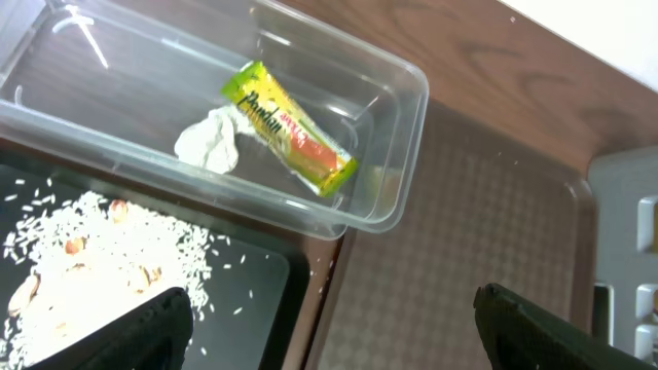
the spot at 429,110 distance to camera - 37.7 centimeters.
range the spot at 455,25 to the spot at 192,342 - 45.2 centimeters.
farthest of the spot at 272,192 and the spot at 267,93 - The spot at 267,93.
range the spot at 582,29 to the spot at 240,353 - 58.2 centimeters.
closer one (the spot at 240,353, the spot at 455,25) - The spot at 240,353.
